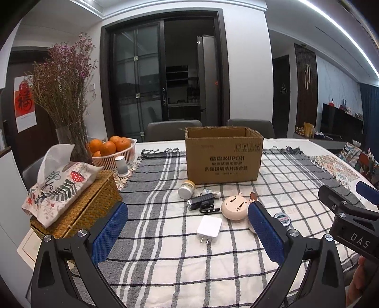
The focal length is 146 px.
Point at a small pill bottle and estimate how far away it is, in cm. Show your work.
Pixel: (186, 188)
Opposite edges: (181, 198), (193, 182)
Size in pixels = √((193 − 181)² + (198 − 182)²) = 20 px
True size ≈ 5.4 cm
Depth = focal length × true size / size in pixels = 146 × 5.4 / 20 = 39.4 cm
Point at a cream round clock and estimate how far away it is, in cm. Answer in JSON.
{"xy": [234, 207], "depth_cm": 30.7}
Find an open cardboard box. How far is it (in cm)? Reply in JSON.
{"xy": [223, 158], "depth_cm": 40.6}
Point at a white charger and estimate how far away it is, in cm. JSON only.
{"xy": [209, 227], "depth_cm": 27.7}
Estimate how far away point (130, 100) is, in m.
1.63
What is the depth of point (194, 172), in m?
0.43
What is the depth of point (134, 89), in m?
1.57
